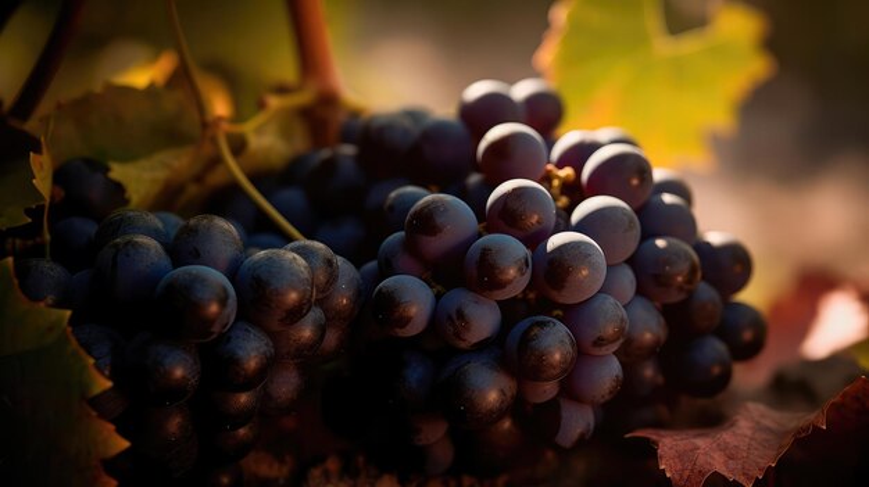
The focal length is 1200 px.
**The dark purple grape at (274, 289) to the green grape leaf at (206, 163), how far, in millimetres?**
Roughly 75mm.

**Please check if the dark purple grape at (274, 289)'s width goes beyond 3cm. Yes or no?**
No.

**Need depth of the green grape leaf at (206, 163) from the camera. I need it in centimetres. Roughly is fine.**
Depth: 29cm.

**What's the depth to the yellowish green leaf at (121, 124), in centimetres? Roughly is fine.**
Estimated at 29cm.

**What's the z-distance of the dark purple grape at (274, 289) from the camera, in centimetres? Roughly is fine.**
It's roughly 22cm from the lens.

